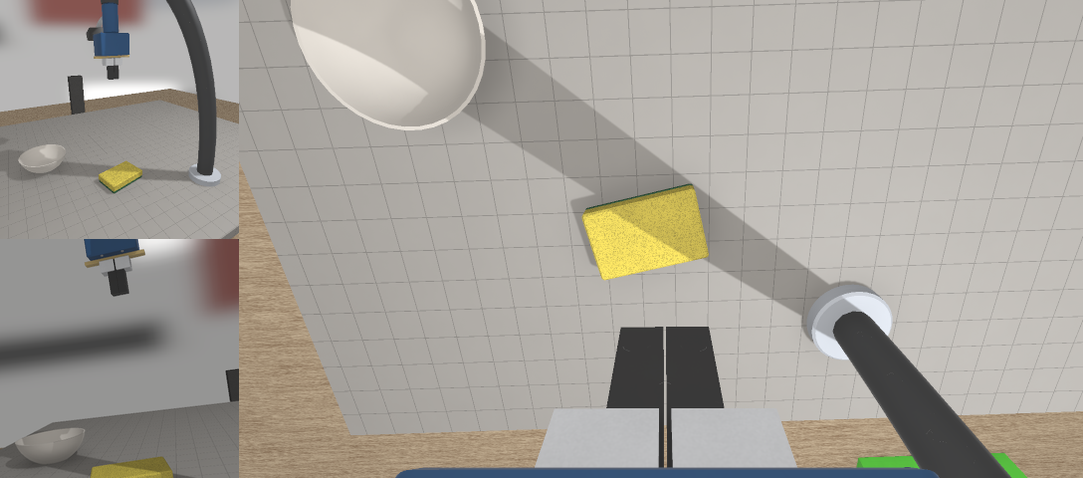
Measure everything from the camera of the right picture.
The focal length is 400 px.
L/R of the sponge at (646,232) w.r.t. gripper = left
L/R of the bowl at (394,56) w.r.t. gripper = left
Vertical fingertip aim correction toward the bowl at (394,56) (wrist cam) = up
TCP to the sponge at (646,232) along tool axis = 270 millimeters
